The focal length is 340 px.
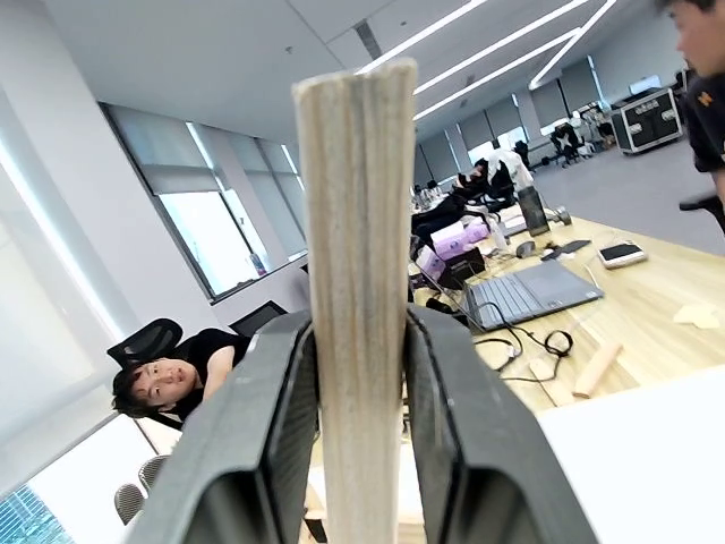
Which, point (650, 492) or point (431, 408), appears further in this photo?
point (650, 492)

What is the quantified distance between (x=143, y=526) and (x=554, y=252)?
1223 millimetres

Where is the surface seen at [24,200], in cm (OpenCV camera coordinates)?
(-155.3, -42.2, 155.9)

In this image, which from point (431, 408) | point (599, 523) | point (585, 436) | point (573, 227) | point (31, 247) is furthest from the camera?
point (31, 247)

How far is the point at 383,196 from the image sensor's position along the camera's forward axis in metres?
0.073

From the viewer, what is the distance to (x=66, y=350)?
156.9 cm

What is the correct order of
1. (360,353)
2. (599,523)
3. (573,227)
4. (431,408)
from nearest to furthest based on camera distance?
(431,408), (360,353), (599,523), (573,227)

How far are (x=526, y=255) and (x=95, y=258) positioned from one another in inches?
72.38

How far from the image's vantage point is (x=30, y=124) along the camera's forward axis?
1.448 m

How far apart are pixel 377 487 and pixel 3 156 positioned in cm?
223.5

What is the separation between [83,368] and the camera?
1.610m

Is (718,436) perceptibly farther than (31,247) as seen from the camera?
No

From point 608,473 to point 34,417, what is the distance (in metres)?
1.932

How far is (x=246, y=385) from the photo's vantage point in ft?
0.216

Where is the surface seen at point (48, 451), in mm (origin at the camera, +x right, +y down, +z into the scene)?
(-1294, 658, 1396)

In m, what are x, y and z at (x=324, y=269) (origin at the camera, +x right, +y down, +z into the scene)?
(-0.009, -0.005, 0.078)

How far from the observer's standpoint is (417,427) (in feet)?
0.251

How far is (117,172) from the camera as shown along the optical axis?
177.1 cm

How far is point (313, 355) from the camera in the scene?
3.38 inches

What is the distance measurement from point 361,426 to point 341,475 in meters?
0.019

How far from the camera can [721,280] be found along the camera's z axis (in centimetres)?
57.8

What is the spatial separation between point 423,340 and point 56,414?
78.30 inches
